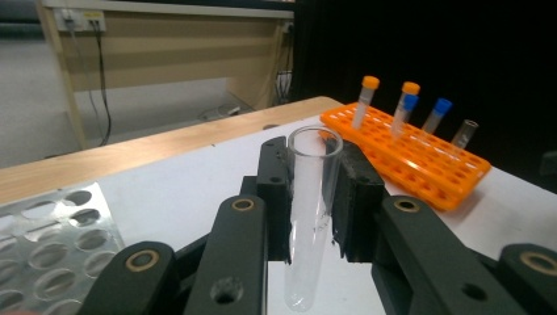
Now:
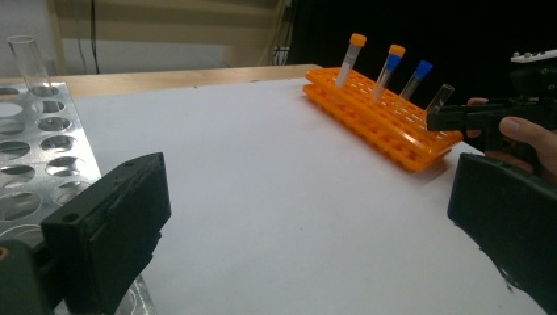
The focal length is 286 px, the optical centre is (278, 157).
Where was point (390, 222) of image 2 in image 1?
hidden
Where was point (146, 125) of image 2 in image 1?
[172, 198]
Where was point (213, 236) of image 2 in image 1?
out of view
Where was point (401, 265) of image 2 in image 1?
out of view
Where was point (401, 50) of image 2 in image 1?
[415, 88]
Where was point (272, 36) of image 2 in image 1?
[273, 62]
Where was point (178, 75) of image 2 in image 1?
[193, 131]
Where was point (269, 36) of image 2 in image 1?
[270, 62]
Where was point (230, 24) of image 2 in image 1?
[231, 57]
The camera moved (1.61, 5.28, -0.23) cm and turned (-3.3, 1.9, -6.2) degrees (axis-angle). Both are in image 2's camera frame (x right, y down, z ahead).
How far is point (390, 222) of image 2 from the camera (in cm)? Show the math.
In image 1: hidden, so can't triangulate
Depth ≈ 30.9 cm
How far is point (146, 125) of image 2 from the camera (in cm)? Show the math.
In image 1: (172, 198)
Lens distortion: small
With the camera's turn undone = (172, 198) rotated by (3.3, -1.9, 6.2) degrees = (159, 170)
Disparity in y = 170 - 125 = 45 px
Pixels from centre = 170 - 157 = 13 px
Depth = (focal length × move down - pixels from centre × move ahead) / disparity = (286 × 5.28 - 13 × (-0.23)) / 45 = (1510.08 - (-2.99)) / 45 = 1513.07 / 45 = 33.6 cm
